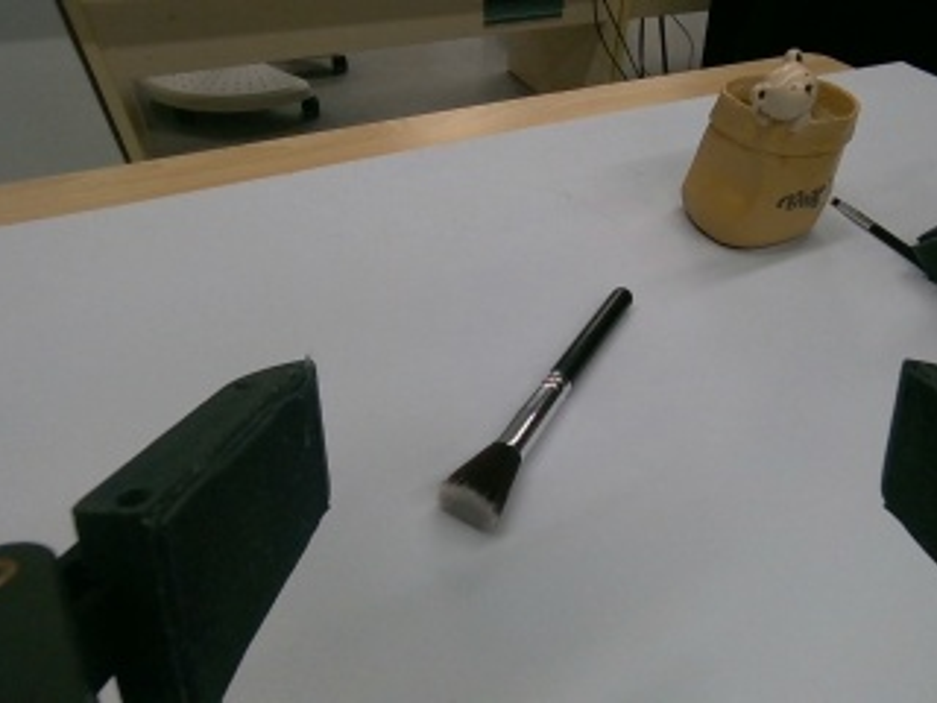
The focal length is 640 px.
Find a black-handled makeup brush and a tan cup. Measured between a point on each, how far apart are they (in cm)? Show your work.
Black-handled makeup brush: at (475, 487), depth ≈ 22.4 cm
Tan cup: at (756, 188), depth ≈ 34.4 cm
Offset in the image plane ≈ 19.5 cm
Depth offset = 34.4 - 22.4 = 12.0 cm
Straight-line distance = √(offset in the image plane² + depth offset²) = √(19.5² + 12.0²) = 22.9 cm
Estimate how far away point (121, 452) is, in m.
0.245
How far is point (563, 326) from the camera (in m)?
0.314
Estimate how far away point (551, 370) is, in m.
0.279
